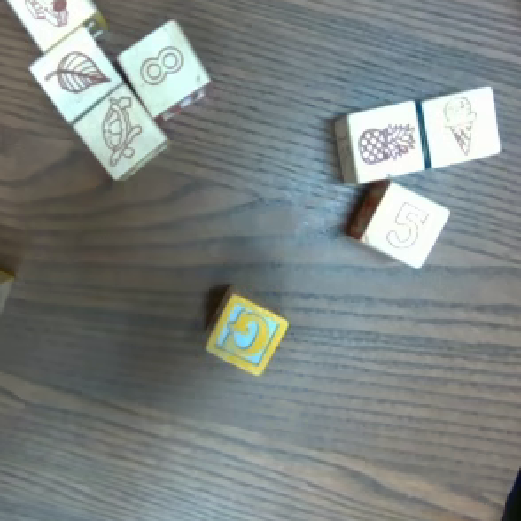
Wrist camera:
> To push the top cube seen at 62,7 off the farther of the photo's left and right edges, which side of it do I poke, left or right?
left
> Keeping the yellow cube seen at 248,330 visible while masking the top cube seen at 62,7, from which side of the image should a card slide in: right or left?
left
